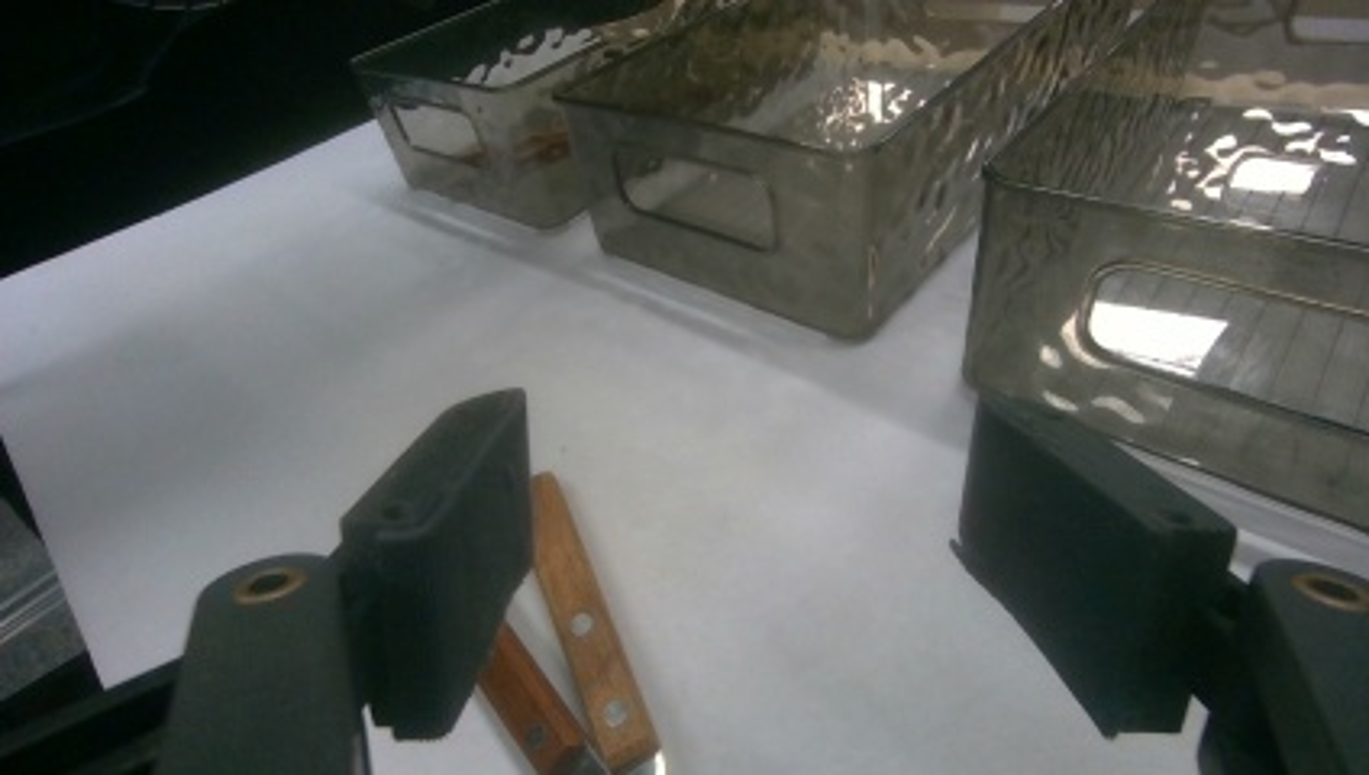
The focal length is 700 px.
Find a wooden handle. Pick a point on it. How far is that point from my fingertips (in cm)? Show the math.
Where the fingertips would meet: pixel (739, 428), depth ≈ 11.2 cm
Wooden handle: pixel (615, 705), depth ≈ 16.5 cm
Ahead = object depth − fingertip depth = 16.5 − 11.2 = 5.3 cm
Right of the fingertips ≈ -2.5 cm
Down from the fingertips ≈ 6.8 cm
Straight-line distance = √(ahead² + right² + down²) = √(5.3² + (-2.5)² + 6.8²) = 9.0 cm
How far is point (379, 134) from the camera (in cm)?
51.8
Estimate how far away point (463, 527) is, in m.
0.07
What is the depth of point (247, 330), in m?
0.34
